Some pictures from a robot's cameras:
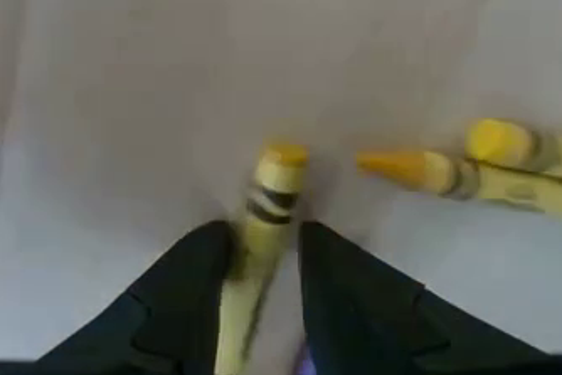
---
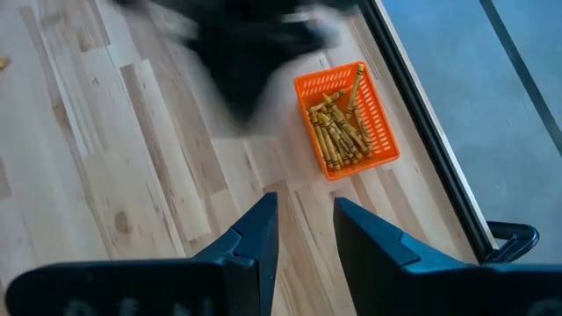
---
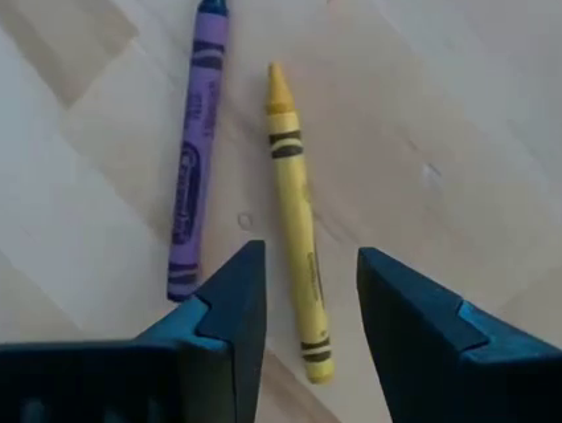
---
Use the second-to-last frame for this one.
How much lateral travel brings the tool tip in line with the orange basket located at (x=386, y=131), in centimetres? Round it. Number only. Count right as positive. 14
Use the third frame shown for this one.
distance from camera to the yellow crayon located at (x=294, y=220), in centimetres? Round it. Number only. 12
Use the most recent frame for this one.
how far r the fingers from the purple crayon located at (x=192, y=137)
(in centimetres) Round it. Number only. 5
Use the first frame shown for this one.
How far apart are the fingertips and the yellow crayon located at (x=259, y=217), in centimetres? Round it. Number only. 1
